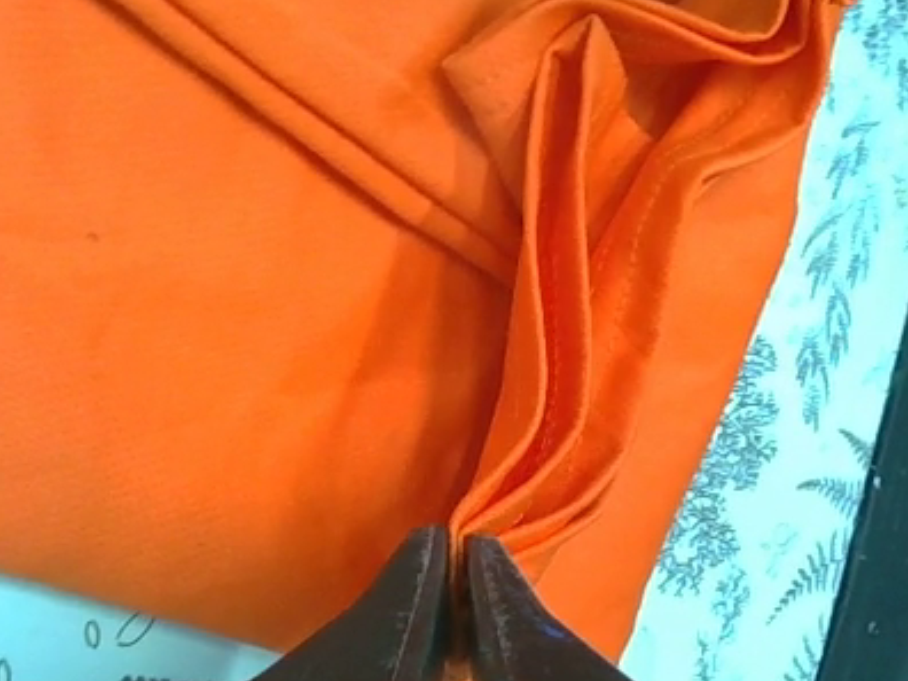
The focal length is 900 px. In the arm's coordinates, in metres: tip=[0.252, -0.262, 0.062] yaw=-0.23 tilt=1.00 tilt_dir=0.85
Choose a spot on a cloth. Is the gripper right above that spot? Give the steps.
Cloth: at (209, 246)
Going straight down, the gripper lands at: (455, 552)
Offset right in the picture ≈ -0.027 m
Offset up in the picture ≈ 0.053 m
Picture right, in the arm's axes = (cos(yaw), sin(yaw)) = (cos(-0.23), sin(-0.23)) = (0.974, -0.228)
Picture up, in the arm's axes = (-sin(yaw), cos(yaw)) = (0.228, 0.974)
Move = offset right * picture right + offset up * picture up = -0.027 * (0.974, -0.228) + 0.053 * (0.228, 0.974) = (-0.014, 0.058) m
Target = tip + move = (0.252, -0.262) + (-0.014, 0.058) = (0.238, -0.204) m
Length of the move = sqrt((-0.014)^2 + 0.058^2) = 0.060 m
Lined up (within 0.02 m)? 0.060 >= 0.02, so no
